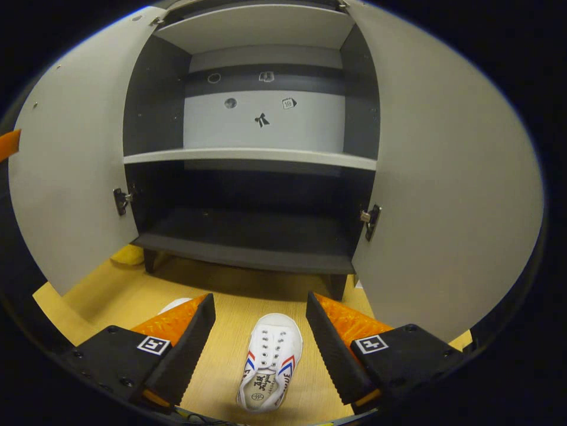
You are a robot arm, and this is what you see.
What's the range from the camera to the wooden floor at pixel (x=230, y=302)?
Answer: about 0.339 metres
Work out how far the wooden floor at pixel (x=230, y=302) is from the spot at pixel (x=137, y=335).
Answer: about 0.321 metres
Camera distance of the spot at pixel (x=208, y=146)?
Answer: about 0.499 metres
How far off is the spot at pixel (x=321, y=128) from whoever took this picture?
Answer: about 0.474 metres
